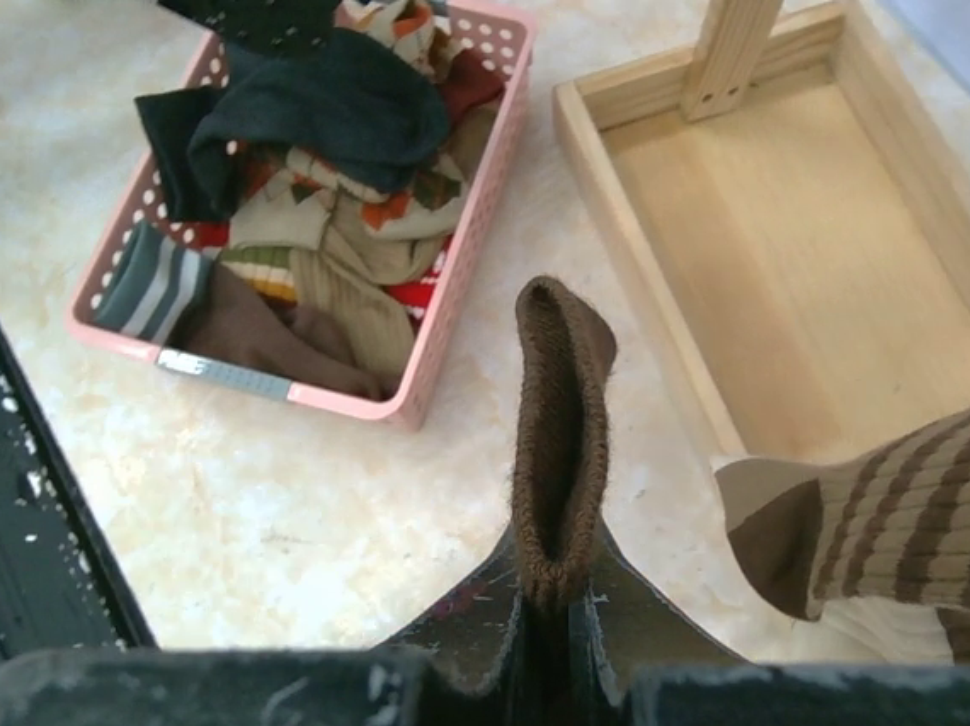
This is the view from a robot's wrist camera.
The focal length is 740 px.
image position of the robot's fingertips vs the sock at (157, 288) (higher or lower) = Lower.
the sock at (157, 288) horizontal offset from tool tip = Left: 25.9 centimetres.
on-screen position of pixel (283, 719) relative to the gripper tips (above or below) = Below.
